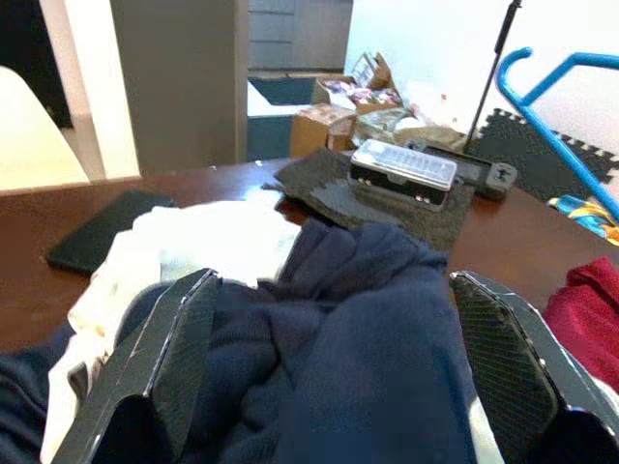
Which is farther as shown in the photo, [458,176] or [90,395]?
[458,176]

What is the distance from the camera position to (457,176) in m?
0.655

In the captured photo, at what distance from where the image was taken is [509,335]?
0.081m

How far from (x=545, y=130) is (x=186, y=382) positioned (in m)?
0.270

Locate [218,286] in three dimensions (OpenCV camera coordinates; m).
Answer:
(-0.025, 0.015, 0.105)

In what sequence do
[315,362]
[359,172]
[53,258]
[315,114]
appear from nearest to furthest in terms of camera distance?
[315,362] < [53,258] < [359,172] < [315,114]

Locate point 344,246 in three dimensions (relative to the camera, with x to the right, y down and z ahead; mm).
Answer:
(20, 10, 232)

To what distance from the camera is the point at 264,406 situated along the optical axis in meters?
0.155

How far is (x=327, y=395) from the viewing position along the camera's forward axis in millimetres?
126

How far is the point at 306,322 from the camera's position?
16.9 cm

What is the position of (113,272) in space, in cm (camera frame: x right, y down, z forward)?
(-11.6, 2.4, 22.7)

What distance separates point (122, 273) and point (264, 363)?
108mm

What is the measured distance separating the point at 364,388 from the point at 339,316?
3.1cm

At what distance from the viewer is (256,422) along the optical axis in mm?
151

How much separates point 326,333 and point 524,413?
0.080 m

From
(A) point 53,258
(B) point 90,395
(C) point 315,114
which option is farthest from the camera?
(C) point 315,114

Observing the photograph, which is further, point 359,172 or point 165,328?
point 359,172

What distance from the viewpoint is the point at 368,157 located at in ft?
1.905

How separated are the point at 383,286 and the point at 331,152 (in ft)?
1.678

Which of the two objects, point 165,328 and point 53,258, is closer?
point 165,328

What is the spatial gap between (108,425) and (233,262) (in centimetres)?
18.9

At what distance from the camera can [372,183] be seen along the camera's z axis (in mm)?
575

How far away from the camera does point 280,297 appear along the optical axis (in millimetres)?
204
